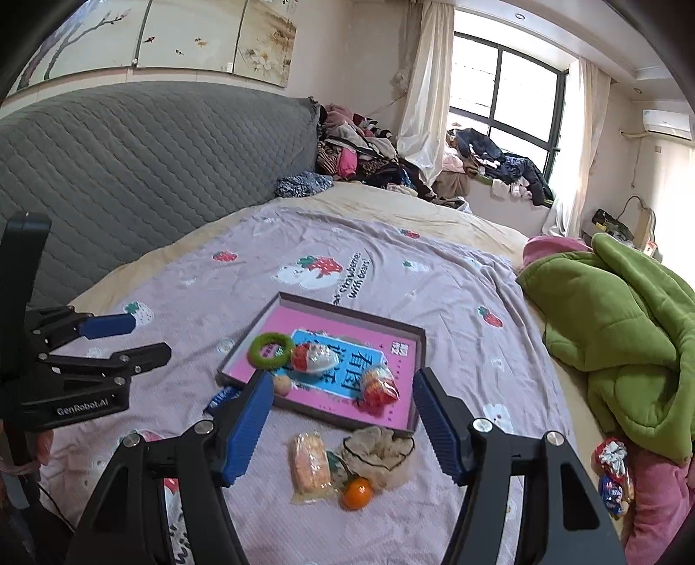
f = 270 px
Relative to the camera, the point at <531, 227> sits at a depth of 2.29 metres.
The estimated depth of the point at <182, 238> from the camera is 0.77 metres.
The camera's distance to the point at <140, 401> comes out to 0.30 metres.
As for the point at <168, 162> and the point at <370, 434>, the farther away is the point at <168, 162>.
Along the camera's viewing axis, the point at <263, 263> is 0.66 metres out.
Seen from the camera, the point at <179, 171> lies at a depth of 0.70 metres.
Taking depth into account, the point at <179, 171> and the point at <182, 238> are 0.24 metres apart.
